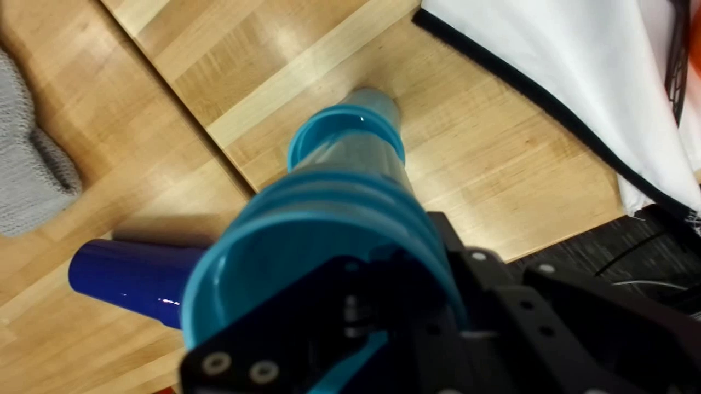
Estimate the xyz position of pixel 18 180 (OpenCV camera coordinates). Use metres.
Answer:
(-0.352, -0.017, 0.425)

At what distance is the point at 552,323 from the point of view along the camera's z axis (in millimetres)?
91

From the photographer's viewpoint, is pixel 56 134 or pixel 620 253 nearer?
pixel 56 134

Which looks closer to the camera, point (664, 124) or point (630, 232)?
point (664, 124)

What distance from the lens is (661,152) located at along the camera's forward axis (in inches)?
12.77

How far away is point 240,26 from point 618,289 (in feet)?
1.131

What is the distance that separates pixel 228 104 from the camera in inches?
15.22

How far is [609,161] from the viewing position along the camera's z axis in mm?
340

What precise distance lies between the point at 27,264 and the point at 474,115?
1.903ft

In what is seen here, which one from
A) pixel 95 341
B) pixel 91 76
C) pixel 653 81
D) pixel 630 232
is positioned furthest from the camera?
pixel 630 232

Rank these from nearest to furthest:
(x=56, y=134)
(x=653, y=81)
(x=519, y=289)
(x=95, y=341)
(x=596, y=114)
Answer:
(x=519, y=289)
(x=653, y=81)
(x=596, y=114)
(x=56, y=134)
(x=95, y=341)

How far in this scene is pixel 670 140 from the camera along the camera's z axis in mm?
318

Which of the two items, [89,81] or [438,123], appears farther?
[89,81]

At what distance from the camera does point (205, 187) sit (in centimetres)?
42.9

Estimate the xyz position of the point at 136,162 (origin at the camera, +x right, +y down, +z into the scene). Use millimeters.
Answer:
(-230, -36, 430)

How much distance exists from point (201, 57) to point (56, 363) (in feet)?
1.756

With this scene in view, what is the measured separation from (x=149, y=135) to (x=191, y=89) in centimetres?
7.3

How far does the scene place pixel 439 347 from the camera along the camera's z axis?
0.080 metres

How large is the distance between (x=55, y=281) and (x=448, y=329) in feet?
1.994

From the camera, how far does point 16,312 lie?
1.864 feet

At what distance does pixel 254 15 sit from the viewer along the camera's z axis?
0.348m

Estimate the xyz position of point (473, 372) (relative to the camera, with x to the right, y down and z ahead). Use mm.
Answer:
(24, 35, 79)

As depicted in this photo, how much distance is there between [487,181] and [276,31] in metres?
0.235
